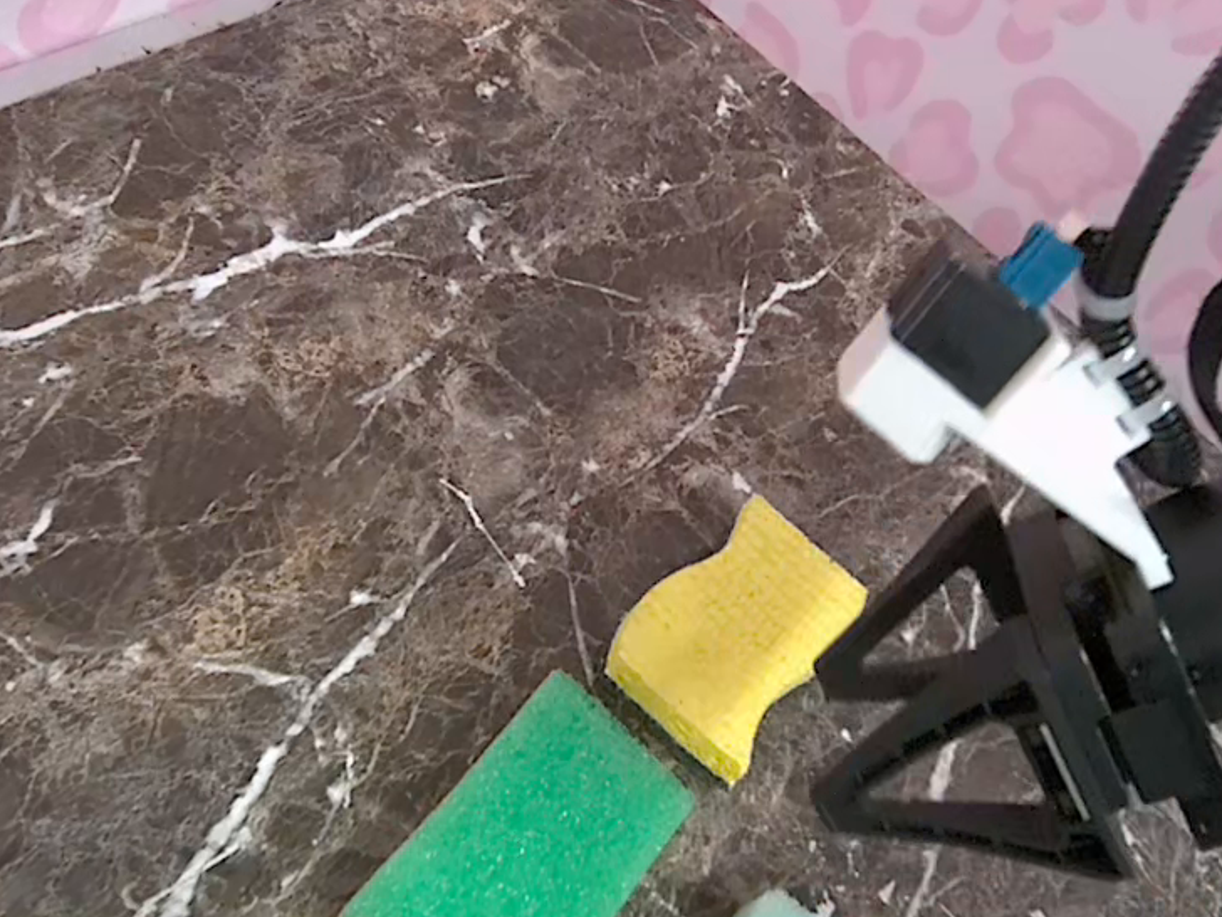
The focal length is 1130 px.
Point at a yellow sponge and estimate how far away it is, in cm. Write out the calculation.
Position in the image: (722, 640)
Edge pixels: (669, 576), (795, 686)
Apparent size = sqrt((795 - 669)^2 + (686 - 576)^2) = 167 px
Real size: about 6.3 cm
Distance from the camera = focal length * real size / apparent size = 1130 * 6.3 / 167 = 42.6 cm
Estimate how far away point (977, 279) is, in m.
0.267
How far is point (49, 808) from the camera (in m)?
0.347
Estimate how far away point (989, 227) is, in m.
0.767
